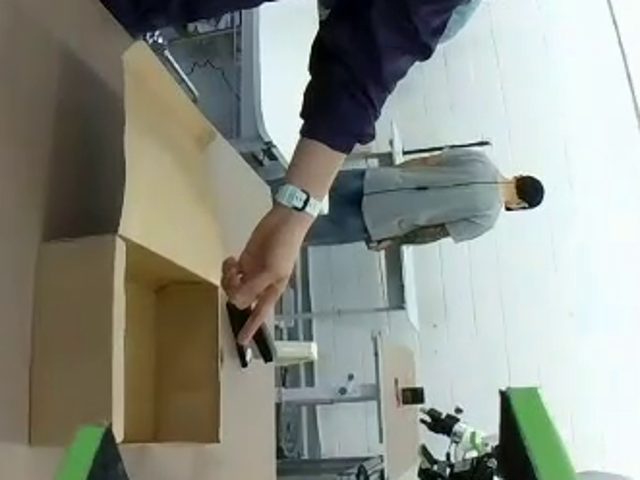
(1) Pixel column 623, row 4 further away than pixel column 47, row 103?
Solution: Yes.
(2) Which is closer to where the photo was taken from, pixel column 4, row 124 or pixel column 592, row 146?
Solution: Pixel column 4, row 124.
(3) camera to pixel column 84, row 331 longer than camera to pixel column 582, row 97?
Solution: No.
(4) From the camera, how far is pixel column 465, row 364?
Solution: Approx. 13.6 feet.
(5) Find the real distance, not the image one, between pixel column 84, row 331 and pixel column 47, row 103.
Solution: Approx. 0.7 feet.
